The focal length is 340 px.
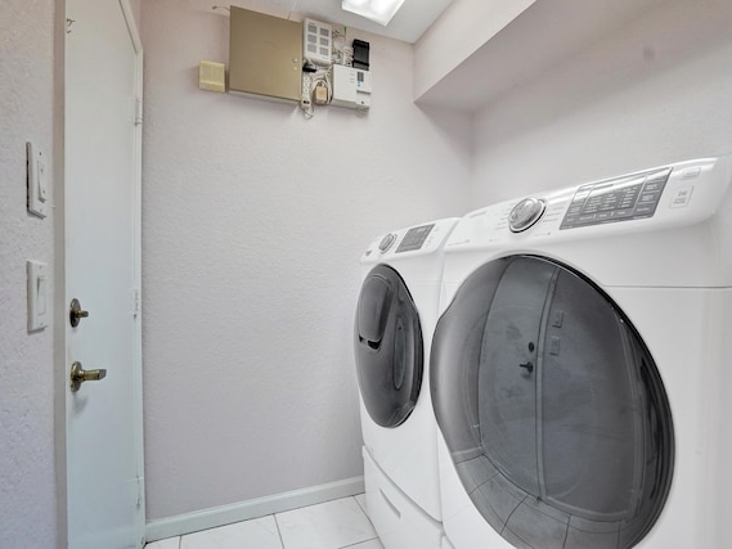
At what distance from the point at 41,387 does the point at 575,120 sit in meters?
1.90

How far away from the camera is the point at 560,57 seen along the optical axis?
146cm

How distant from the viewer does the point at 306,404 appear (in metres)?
1.67

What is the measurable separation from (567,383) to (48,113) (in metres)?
1.10

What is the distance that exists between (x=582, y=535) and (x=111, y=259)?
137 centimetres

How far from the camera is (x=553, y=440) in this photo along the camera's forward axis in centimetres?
62

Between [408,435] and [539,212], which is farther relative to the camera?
[408,435]

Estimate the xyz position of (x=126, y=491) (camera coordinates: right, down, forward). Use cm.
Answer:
(-84, 76, 122)

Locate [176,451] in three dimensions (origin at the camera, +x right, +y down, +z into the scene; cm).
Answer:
(-81, 76, 148)

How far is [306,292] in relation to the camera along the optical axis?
5.52 ft

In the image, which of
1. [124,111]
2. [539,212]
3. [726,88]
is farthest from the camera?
[124,111]

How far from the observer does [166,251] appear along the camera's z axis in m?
1.47

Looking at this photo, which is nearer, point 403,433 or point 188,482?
point 403,433

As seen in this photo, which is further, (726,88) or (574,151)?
(574,151)

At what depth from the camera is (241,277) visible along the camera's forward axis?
5.18 ft

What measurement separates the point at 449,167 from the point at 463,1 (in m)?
0.75

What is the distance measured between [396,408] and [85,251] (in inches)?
38.4

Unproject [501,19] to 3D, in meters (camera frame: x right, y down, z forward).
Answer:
(0.52, -0.98, 1.30)

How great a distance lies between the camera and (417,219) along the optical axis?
74.5 inches

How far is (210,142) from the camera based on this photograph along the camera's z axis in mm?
1528

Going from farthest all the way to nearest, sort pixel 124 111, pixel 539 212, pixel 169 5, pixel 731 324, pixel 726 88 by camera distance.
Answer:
pixel 169 5, pixel 124 111, pixel 726 88, pixel 539 212, pixel 731 324

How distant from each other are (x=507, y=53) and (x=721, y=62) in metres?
0.71

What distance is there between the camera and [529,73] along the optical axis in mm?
1601
